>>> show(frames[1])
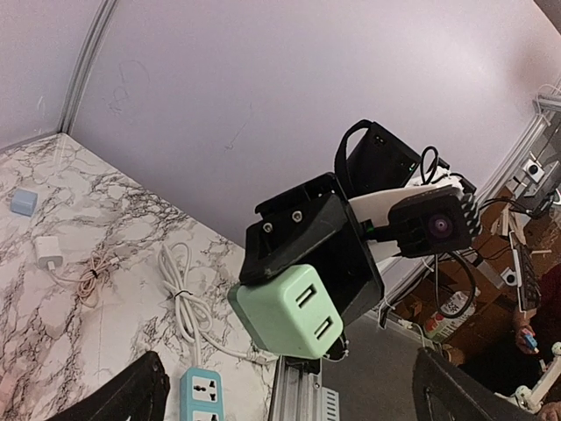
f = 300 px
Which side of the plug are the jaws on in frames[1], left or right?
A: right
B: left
A
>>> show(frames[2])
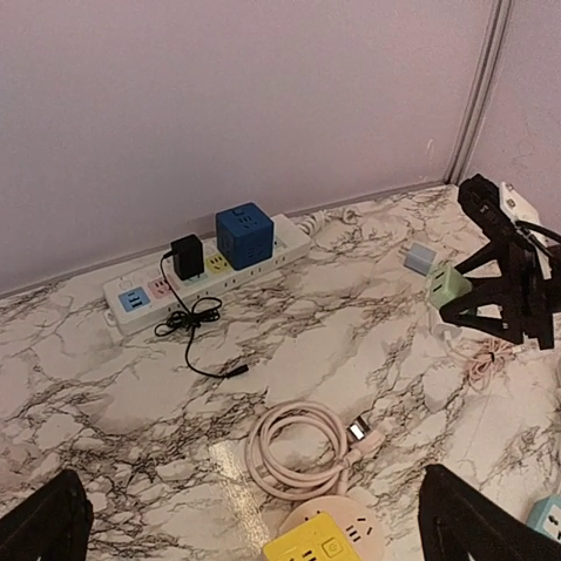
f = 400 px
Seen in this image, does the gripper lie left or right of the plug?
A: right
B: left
B
